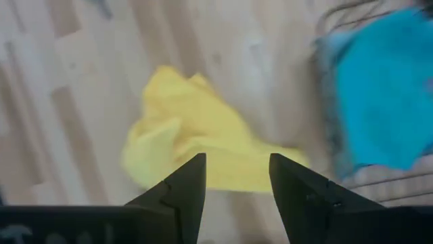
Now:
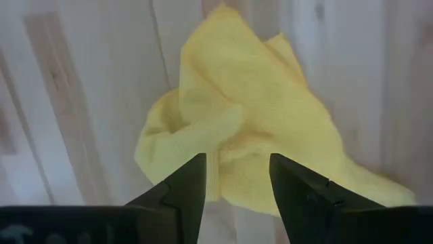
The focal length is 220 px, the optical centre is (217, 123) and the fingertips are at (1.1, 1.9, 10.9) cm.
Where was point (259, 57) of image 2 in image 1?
[188, 89]
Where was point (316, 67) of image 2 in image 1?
[223, 87]
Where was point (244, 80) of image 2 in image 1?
[182, 103]
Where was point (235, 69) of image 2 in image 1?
[176, 98]
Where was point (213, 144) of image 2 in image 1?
[167, 143]
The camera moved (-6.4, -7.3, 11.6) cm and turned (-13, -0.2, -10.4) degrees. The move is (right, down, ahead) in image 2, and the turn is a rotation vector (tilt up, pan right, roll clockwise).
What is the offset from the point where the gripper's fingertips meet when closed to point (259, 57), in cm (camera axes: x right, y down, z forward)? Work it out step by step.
Same point in image 1: (188, 89)
Lens distortion: small
With the camera's turn undone = (188, 89) rotated by (13, 0.2, 10.4) degrees = (199, 30)
Disparity in x = 199 - 259 = -60 px
Pixels from centre = 199 - 217 = -18 px
Depth = (focal length · move right - pixels from centre · move ahead) / disparity = (220 · (-6.4) - (-18) · 11.6) / (-60) = (-1408 - (-208.8)) / (-60) = -1199.2 / (-60) = 20.0 cm
Right of the camera = (x - centre x) · depth / focal length = (259 - 217) · 20.0 / 220 = 3.8 cm
Down from the camera = (y - centre y) · depth / focal length = (57 - 123) · 20.0 / 220 = -6.0 cm
From the fingertips = (right, down, depth) - fingertips = (3.8, -6.0, 20.0) - (1.1, 1.9, 10.9) = (2.7, -7.9, 9.1) cm
If I closed now, would that point be between the fingertips? no
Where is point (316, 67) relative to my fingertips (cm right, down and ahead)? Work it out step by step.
Same point in image 1: (223, 87)
Lens distortion: small
With the camera's turn undone = (223, 87) rotated by (13, 0.2, 10.4) degrees = (236, 35)
Disparity in x = 236 - 316 = -80 px
Pixels from centre = 236 - 217 = 19 px
Depth = (focal length · move right - pixels from centre · move ahead) / disparity = (220 · (-6.4) - 19 · 11.6) / (-80) = (-1408 - 220.4) / (-80) = -1628.4 / (-80) = 20.4 cm
Right of the camera = (x - centre x) · depth / focal length = (316 - 217) · 20.4 / 220 = 9.2 cm
Down from the camera = (y - centre y) · depth / focal length = (67 - 123) · 20.4 / 220 = -5.2 cm
From the fingertips = (right, down, depth) - fingertips = (9.2, -5.2, 20.4) - (1.1, 1.9, 10.9) = (8.1, -7.1, 9.5) cm
If I closed now, would that point be between the fingertips? no
